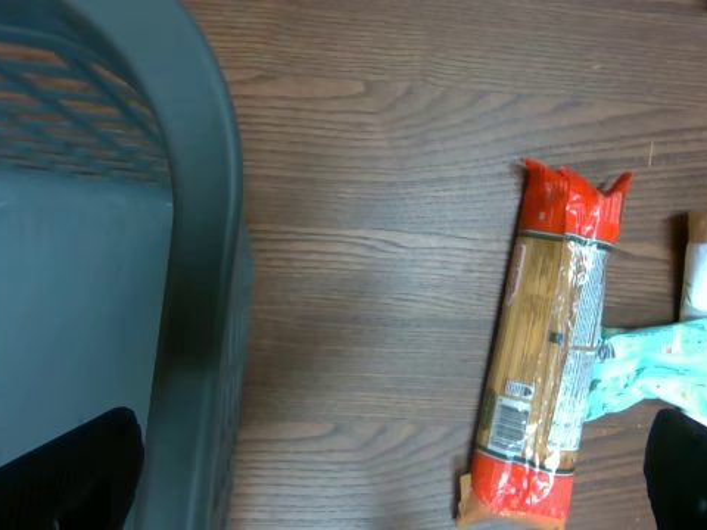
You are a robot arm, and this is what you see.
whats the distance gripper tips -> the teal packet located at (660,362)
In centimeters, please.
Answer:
It measures 36.8 centimetres.
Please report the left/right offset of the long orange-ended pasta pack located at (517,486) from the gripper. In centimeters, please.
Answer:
10.5 centimetres to the right, roughly.
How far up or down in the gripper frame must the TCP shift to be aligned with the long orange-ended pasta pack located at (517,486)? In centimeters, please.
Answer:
25.1 centimetres down.
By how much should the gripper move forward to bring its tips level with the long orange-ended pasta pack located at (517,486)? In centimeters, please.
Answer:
Around 19.2 centimetres to go.
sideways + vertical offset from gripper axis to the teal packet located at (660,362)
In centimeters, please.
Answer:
Shift 22.2 centimetres to the right and 16.8 centimetres down.
